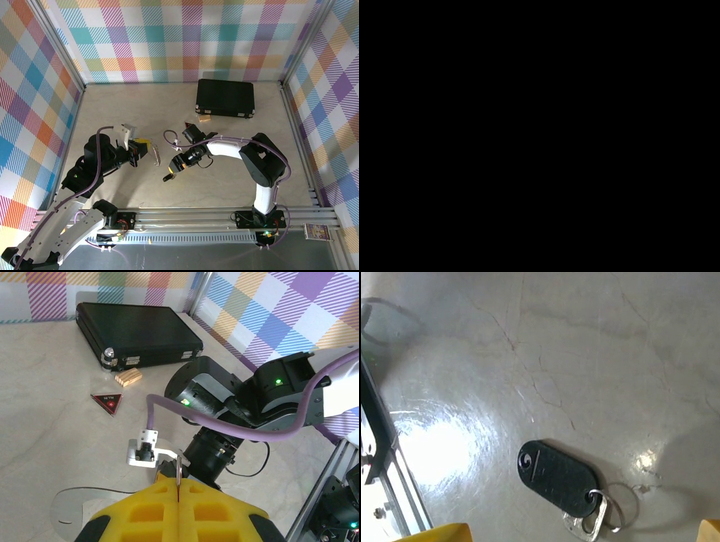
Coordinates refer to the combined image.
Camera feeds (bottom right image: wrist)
1. What's the distance from the claw tips to the keys located at 559,478? Report lengths in millimetres.
Roughly 48 mm
